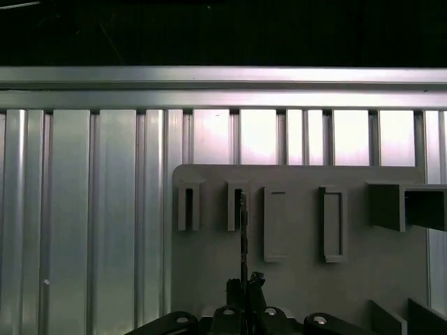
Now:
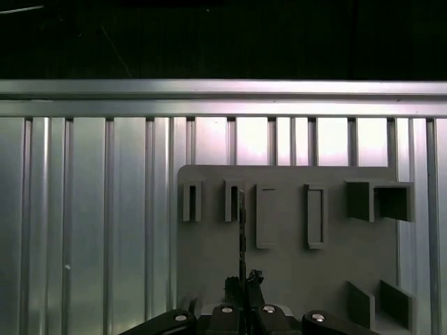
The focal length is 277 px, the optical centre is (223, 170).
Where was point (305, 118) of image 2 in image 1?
[319, 111]
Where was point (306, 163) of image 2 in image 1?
[321, 162]
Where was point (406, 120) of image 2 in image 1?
[435, 113]
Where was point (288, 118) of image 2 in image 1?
[299, 111]
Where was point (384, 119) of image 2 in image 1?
[410, 112]
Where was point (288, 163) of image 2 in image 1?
[300, 162]
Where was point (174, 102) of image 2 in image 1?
[169, 92]
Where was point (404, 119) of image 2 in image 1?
[433, 112]
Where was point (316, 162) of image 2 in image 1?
[332, 162]
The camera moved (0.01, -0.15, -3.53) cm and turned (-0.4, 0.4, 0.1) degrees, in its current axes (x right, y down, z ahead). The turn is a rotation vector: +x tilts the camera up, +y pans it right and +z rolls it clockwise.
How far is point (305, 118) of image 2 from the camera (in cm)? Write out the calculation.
Same point in image 1: (319, 111)
Lens distortion: small
With the camera's turn undone = (319, 111) rotated by (0.4, -0.4, -0.1) degrees = (317, 109)
Parallax in x = 317 − 305 = 12 px
Pixels from centre = 317 − 223 = 94 px
Depth = (focal length × move right − pixels from centre × move ahead) ÷ parallax = (277 × 0.01 − 94 × (-3.53)) ÷ 12 = (2.77 − (-331.82)) ÷ 12 = 334.59 ÷ 12 = 27.9 cm
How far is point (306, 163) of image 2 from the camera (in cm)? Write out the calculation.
Same point in image 1: (321, 162)
Lens distortion: small
With the camera's turn undone = (321, 162) rotated by (0.4, -0.4, -0.1) degrees = (319, 160)
Parallax in x = 319 − 306 = 13 px
Pixels from centre = 319 − 223 = 96 px
Depth = (focal length × move right − pixels from centre × move ahead) ÷ parallax = (277 × 0.01 − 96 × (-3.53)) ÷ 13 = (2.77 − (-338.88)) ÷ 13 = 341.65 ÷ 13 = 26.3 cm
